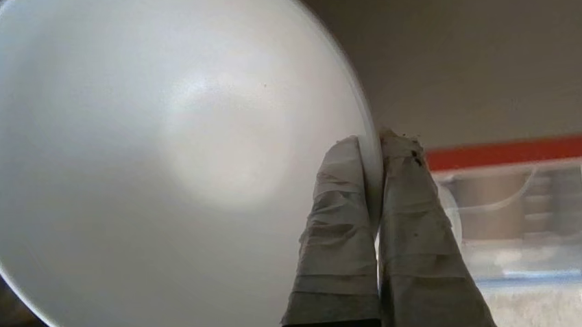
**Which lies at a shorter distance from the camera: pixel [18, 43] or pixel [389, 7]?**
Pixel [18, 43].

**Which lies at a shorter distance from the camera: pixel [221, 316] or pixel [489, 101]?**
Pixel [221, 316].

**Which lies at a shorter distance from the camera: pixel [456, 163] or pixel [282, 50]?**
Pixel [282, 50].

**Pixel [256, 153] — depth, in inches? Round it.**
7 inches.

**How far would I have to move to get from pixel [221, 316] to pixel [256, 153] in a straight line, in inches? Round it.**
2 inches.

**what's the real distance pixel [456, 163] to pixel [389, 7]
Measure in inches. Round it.**
3 inches.

**How far does pixel [489, 101] sit from pixel [282, 50], in inches? Round it.**
3 inches.

